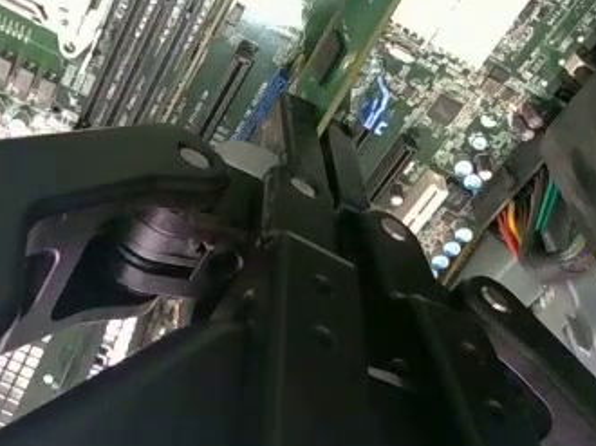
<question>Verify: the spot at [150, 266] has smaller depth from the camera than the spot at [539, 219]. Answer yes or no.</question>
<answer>yes</answer>
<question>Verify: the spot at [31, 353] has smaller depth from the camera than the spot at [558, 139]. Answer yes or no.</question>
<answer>no</answer>
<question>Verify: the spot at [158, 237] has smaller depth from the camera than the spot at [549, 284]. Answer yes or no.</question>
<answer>yes</answer>
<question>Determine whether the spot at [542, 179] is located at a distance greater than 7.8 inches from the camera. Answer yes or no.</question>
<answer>yes</answer>
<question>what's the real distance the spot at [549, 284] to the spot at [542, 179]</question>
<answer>1.7 inches</answer>
